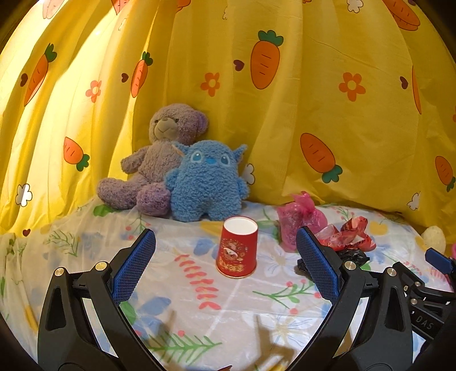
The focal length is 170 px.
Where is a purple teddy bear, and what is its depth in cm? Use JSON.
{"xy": [159, 153], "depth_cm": 48.6}
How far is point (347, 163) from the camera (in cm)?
39.8
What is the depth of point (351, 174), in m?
0.395
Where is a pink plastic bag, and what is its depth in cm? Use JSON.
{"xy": [299, 219], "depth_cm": 30.0}
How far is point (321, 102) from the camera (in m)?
0.383
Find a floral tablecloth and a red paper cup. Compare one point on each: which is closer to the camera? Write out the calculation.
Floral tablecloth: at (176, 300), depth ≈ 19.7 cm
Red paper cup: at (237, 247), depth ≈ 23.4 cm
Comparison: 19.7 < 23.4
Closer to the camera: floral tablecloth
